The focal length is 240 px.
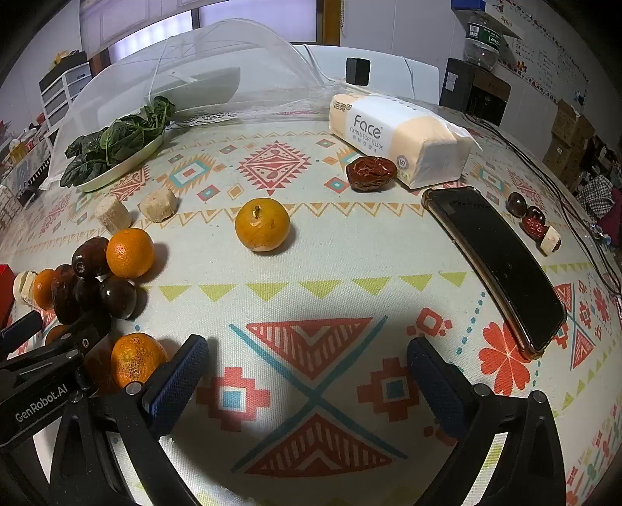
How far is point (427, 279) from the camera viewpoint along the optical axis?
0.137 meters

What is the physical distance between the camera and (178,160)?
234 millimetres

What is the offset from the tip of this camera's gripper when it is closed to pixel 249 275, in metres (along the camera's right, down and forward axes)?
(-0.035, -0.033, 0.010)

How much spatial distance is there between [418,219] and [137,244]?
0.200 metres

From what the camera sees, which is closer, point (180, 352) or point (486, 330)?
point (180, 352)

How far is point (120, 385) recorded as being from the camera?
75mm

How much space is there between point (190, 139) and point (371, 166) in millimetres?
258

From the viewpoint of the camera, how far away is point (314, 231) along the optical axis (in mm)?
160

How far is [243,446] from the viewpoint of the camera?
0.083 m

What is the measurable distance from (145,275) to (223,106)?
29.1 centimetres

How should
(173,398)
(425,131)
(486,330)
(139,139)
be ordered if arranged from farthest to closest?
1. (139,139)
2. (425,131)
3. (486,330)
4. (173,398)

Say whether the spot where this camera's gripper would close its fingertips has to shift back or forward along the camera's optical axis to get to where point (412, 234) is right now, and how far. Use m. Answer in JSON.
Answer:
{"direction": "forward", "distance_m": 0.031}

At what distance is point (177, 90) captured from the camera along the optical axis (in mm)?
238

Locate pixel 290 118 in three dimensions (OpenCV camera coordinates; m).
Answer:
(-0.024, -0.215, 0.293)

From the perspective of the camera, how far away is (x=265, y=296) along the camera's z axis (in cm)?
13.1

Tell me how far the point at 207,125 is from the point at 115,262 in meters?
0.290

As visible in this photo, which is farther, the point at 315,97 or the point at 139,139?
the point at 315,97

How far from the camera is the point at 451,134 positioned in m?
0.155

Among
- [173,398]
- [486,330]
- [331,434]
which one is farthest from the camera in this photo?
[486,330]

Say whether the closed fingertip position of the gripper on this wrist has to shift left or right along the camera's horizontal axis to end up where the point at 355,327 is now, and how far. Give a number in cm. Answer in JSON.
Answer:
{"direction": "right", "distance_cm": 2.4}

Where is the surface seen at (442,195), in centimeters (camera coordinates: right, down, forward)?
(11.4, -6.2, 17.1)

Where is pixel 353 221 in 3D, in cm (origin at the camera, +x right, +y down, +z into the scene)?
(3.3, -3.4, 16.7)

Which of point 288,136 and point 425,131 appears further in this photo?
point 288,136

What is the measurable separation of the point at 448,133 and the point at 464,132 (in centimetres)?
1.9

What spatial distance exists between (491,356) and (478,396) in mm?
70

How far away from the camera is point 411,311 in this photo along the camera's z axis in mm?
125

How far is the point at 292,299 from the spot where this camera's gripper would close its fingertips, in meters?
0.022
